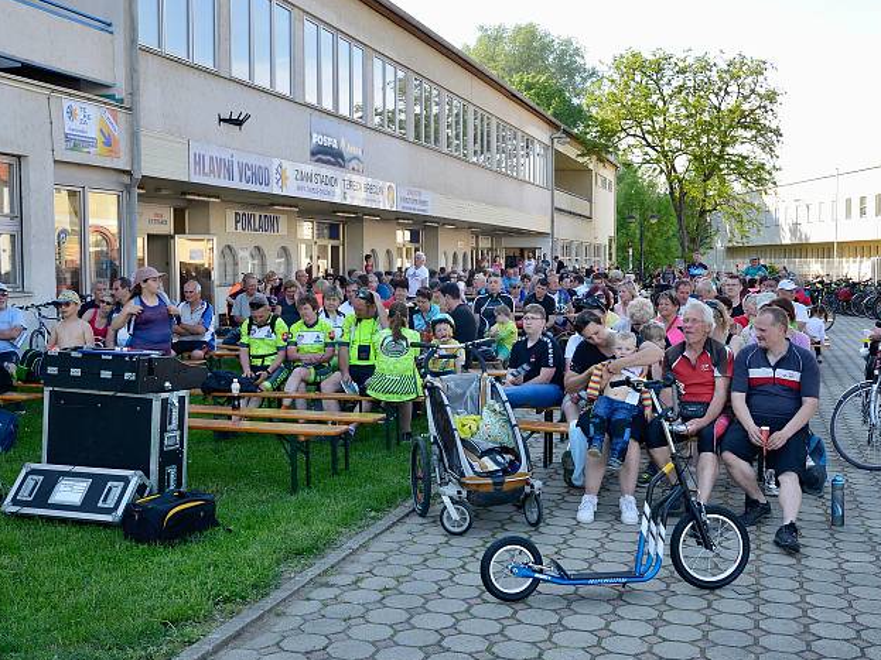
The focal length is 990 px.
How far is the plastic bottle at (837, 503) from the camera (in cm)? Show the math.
Endpoints: (837, 474), (837, 527)
Physical span: about 37.8 cm
Apparent span = 527 - 474 = 53 px
Depth = focal length * physical span / apparent span = 990 * 37.8 / 53 = 706.1 cm
